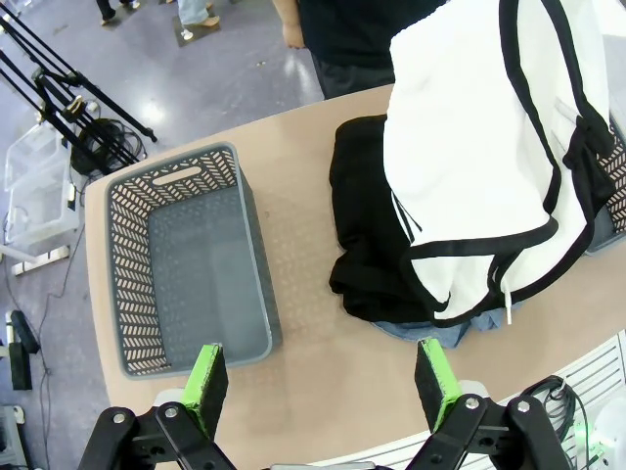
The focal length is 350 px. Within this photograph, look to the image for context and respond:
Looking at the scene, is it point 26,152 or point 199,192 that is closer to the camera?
point 199,192

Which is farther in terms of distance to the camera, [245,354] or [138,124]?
[138,124]

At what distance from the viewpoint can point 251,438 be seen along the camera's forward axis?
48.8cm

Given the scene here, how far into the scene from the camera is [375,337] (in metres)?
0.51

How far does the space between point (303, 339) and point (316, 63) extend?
657 mm

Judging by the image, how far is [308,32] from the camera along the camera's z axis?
2.376 ft

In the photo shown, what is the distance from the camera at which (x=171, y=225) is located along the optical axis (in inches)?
23.18

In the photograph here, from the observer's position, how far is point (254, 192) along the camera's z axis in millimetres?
595

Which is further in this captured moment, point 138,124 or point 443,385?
point 138,124

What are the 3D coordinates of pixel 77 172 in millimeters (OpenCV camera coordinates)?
(-1319, -359, 1669)

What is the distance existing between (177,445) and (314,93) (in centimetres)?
174.4

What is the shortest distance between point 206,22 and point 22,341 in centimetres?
214.0

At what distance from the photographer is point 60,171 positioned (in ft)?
5.24

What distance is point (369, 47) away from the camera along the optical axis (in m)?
0.69

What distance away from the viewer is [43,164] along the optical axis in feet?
5.14

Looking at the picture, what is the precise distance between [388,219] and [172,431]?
1.460 feet

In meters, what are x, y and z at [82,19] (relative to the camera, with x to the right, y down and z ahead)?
(-1.958, -1.857, 2.144)

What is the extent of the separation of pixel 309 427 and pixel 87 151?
1531 millimetres

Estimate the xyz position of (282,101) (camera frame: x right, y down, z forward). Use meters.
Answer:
(-0.145, -0.665, 1.655)

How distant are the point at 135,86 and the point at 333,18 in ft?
5.48

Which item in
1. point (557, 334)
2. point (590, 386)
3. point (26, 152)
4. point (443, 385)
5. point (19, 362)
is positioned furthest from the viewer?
point (26, 152)

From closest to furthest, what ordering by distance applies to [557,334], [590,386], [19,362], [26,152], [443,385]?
1. [443,385]
2. [557,334]
3. [590,386]
4. [19,362]
5. [26,152]

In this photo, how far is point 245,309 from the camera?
539mm
